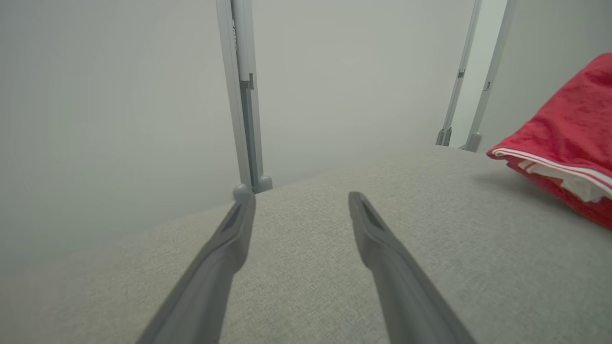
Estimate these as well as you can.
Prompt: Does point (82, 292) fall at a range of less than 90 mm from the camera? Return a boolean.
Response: false

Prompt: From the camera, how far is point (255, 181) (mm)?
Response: I'd say 636 mm.

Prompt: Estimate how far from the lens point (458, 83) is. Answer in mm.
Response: Looks like 880 mm.

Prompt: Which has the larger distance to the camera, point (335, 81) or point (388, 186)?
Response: Point (335, 81) is the more distant one.

